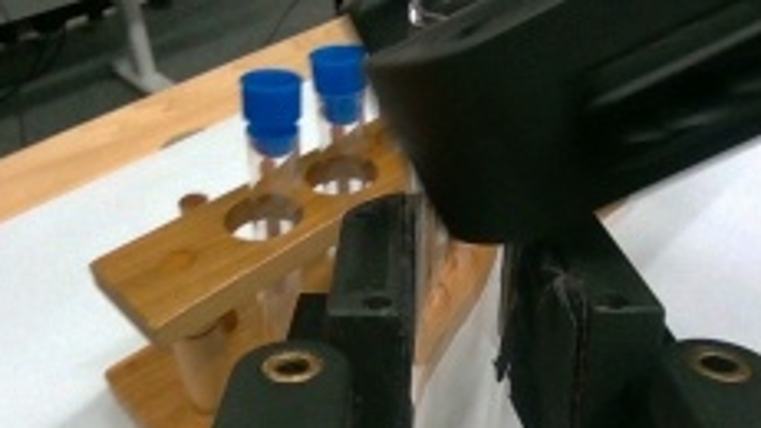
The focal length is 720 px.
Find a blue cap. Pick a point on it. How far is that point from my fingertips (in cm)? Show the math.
Where the fingertips would meet: at (456, 279), depth ≈ 11.4 cm
Blue cap: at (271, 87), depth ≈ 18.3 cm
Forward = object depth - fingertip depth = 18.3 - 11.4 = 6.9 cm
Right of the fingertips ≈ -4.1 cm
Down from the fingertips ≈ -4.4 cm
Total distance = √(forward² + right² + down²) = √(6.9² + (-4.1)² + (-4.4)²) = 9.2 cm
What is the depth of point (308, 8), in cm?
220.3
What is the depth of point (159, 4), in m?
2.220
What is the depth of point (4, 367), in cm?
27.5
